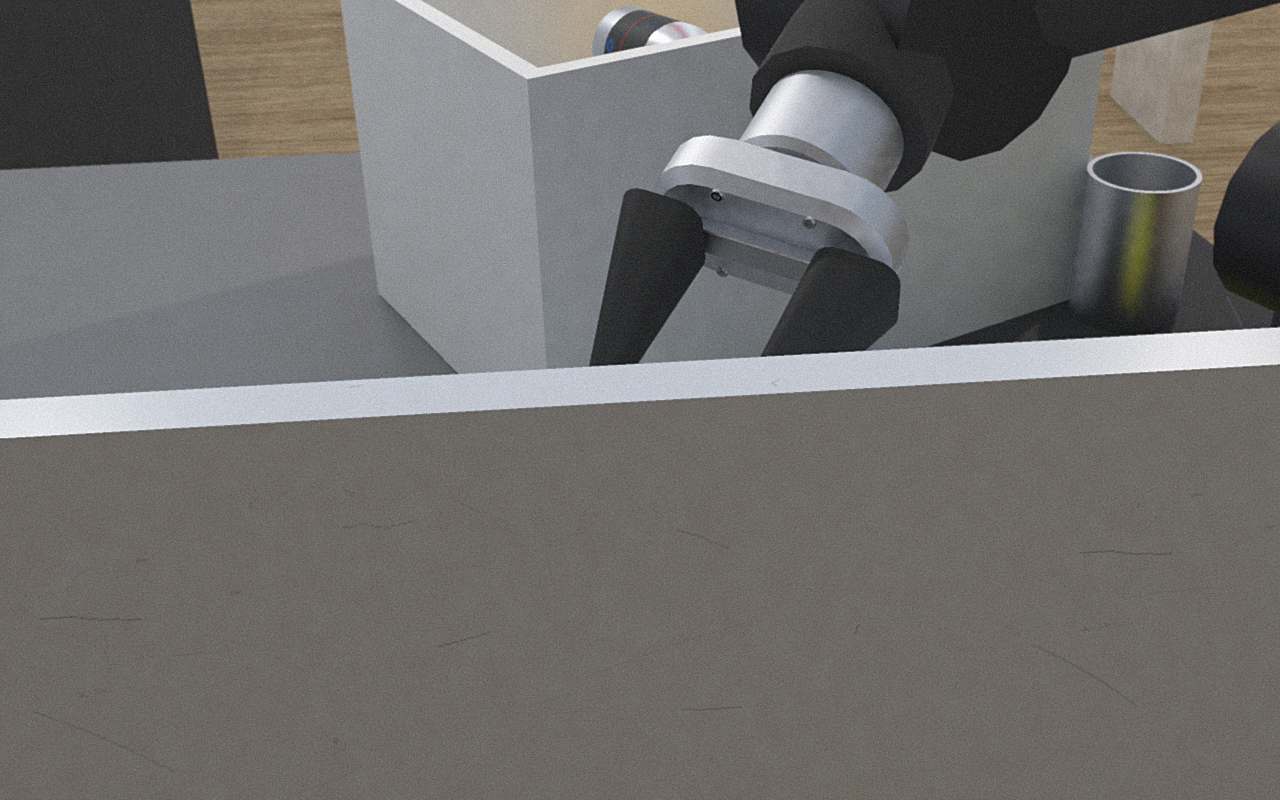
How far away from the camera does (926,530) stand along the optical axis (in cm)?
41.5

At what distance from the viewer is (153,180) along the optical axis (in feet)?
3.912

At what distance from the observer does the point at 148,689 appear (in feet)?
1.393

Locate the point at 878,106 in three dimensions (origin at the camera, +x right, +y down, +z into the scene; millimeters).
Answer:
(85, -104, 524)

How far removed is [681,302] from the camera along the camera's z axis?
80.0 centimetres

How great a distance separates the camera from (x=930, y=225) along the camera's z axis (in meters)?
0.871

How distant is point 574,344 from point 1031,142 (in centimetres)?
31.6

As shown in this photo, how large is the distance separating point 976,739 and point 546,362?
0.371m

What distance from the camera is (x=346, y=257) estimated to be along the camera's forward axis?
1.055 metres

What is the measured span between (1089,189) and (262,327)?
53.2cm

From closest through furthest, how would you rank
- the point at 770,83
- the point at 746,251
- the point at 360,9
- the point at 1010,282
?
the point at 746,251, the point at 770,83, the point at 360,9, the point at 1010,282

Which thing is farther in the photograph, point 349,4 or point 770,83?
point 349,4

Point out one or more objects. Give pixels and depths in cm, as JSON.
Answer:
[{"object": "mug", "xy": [1133, 242], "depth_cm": 89.1}]

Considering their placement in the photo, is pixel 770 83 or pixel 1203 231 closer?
pixel 770 83

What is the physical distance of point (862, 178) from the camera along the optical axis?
49.7 centimetres

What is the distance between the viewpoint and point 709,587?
0.420 m

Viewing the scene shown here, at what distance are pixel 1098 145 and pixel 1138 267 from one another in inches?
119.99

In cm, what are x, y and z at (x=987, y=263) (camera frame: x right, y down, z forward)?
(21.4, -8.4, 91.0)
